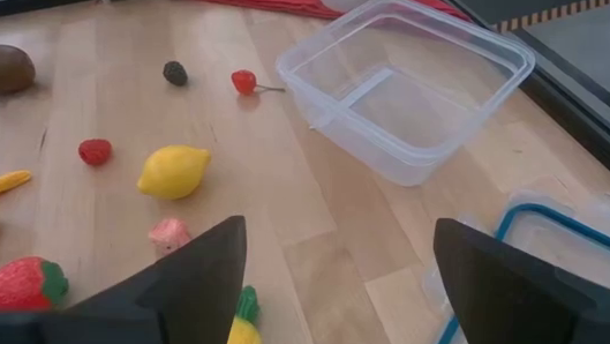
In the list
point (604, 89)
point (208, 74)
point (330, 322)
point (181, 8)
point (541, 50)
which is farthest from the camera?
point (541, 50)

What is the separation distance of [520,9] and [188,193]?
7.304ft

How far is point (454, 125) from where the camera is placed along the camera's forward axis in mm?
361

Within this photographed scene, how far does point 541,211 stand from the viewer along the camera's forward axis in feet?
0.96

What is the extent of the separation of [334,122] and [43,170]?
0.28 metres

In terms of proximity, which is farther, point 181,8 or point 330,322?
point 181,8

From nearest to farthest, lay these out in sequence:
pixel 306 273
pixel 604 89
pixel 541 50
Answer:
pixel 306 273 → pixel 604 89 → pixel 541 50

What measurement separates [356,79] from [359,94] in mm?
26

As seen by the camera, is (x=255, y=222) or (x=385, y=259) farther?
(x=255, y=222)

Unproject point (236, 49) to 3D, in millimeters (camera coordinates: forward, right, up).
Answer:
(459, -83, 150)

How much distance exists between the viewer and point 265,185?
32.9 centimetres

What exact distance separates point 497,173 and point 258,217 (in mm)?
209

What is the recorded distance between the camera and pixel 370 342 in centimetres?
24.5

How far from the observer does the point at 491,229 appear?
29.1 centimetres

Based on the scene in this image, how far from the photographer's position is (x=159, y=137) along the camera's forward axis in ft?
1.22

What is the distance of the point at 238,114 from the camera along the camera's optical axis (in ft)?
1.27

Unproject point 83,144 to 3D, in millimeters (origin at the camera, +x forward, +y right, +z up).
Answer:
(345, -203, 25)

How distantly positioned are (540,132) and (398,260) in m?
0.20

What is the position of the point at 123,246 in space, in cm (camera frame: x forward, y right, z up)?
(29.8, -14.4, -5.9)

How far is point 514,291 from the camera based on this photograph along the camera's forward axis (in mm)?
71

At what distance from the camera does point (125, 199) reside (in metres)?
0.33

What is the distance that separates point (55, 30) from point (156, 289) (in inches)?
22.85

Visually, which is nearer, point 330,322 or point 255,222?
point 330,322
